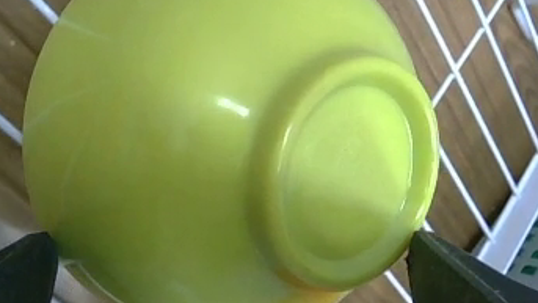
The range from the camera to the glossy lime-green bowl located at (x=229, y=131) is 11.5 centimeters.
